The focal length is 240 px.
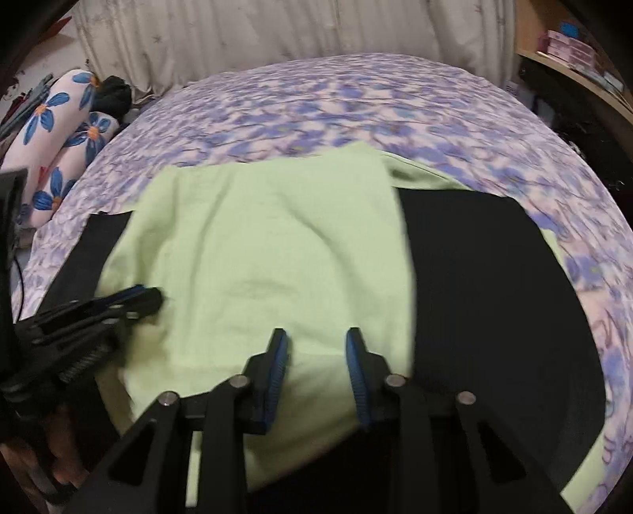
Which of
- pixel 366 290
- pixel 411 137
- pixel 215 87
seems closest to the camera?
pixel 366 290

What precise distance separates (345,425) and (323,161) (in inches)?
7.79

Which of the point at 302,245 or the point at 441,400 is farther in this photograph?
the point at 302,245

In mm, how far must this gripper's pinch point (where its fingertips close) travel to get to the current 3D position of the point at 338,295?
26

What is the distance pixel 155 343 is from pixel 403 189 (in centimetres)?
22.5

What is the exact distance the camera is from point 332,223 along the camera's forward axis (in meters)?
0.160

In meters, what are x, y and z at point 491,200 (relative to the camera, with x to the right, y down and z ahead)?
(0.162, -0.067, 0.176)

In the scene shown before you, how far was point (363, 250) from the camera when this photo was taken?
5.66 inches

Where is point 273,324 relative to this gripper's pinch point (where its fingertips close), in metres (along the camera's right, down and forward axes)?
(-0.026, -0.007, 0.004)

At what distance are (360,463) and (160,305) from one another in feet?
0.531

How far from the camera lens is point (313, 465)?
89 mm

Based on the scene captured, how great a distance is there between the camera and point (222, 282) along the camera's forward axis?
0.153 m

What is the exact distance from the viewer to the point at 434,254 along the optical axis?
14.8cm

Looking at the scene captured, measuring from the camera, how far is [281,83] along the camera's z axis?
0.488 meters

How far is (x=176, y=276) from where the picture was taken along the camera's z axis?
0.161 metres

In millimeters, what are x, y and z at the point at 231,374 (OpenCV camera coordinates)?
(-48, 57, 120)

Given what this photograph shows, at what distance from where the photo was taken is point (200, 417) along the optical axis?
61 millimetres

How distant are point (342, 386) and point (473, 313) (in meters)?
0.088

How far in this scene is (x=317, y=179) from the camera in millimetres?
187

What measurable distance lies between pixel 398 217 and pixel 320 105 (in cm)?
34.9

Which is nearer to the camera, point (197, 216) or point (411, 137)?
point (197, 216)

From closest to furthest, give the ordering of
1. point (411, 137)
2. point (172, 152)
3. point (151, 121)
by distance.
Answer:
1. point (411, 137)
2. point (172, 152)
3. point (151, 121)

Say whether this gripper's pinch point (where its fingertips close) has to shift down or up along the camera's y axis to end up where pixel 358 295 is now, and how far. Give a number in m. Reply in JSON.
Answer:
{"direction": "up", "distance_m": 0.024}

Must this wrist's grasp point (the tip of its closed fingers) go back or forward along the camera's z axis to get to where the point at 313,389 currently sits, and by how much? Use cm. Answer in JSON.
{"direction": "back", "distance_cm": 2.4}

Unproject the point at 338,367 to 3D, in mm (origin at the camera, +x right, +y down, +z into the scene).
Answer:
(10, 47, 112)

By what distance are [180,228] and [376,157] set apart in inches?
7.17

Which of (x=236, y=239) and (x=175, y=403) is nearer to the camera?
(x=175, y=403)
